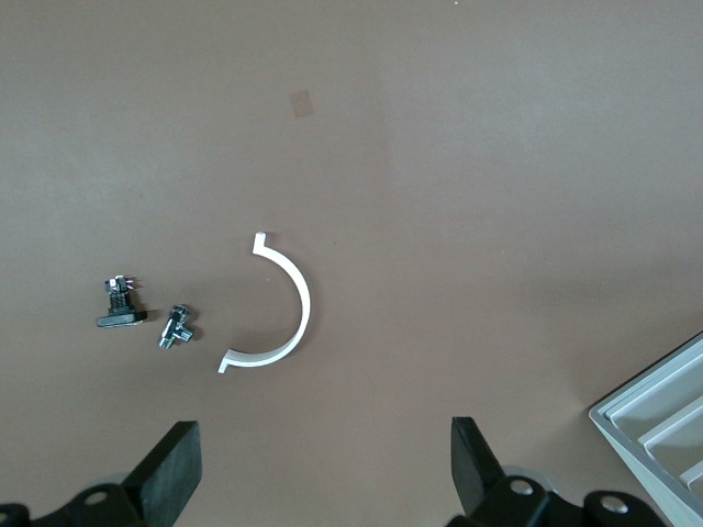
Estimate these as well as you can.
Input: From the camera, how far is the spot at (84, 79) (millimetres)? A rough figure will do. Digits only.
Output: 517
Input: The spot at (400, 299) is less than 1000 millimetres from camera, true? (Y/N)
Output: Y
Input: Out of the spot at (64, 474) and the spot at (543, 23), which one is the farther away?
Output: spot at (64, 474)
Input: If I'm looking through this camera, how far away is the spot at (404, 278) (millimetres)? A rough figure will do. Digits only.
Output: 558
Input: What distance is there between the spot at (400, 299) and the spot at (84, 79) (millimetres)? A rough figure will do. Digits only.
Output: 479
